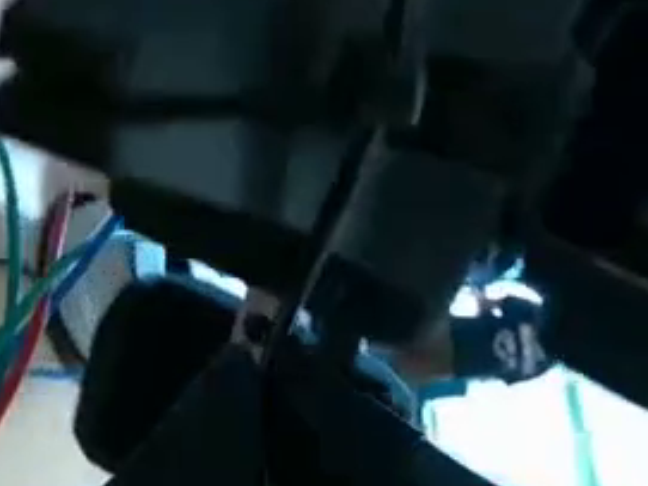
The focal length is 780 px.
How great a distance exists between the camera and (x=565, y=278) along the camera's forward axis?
159mm

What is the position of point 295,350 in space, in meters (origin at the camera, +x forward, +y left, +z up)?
(0.102, 0.004, -0.014)

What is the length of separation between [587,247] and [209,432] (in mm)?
101

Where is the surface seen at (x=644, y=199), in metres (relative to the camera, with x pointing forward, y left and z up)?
(0.152, -0.057, 0.008)

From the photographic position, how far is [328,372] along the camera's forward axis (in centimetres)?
9.4

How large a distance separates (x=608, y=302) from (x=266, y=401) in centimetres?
8.9

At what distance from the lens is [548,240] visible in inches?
6.25

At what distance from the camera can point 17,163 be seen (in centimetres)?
21.8

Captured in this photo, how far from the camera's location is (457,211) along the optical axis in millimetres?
137

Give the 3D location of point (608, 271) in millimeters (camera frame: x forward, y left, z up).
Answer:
(152, -51, -5)

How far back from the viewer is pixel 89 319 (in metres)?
0.228

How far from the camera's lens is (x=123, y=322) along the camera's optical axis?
17.2cm

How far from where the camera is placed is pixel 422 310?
139 millimetres

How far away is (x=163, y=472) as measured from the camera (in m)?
0.066
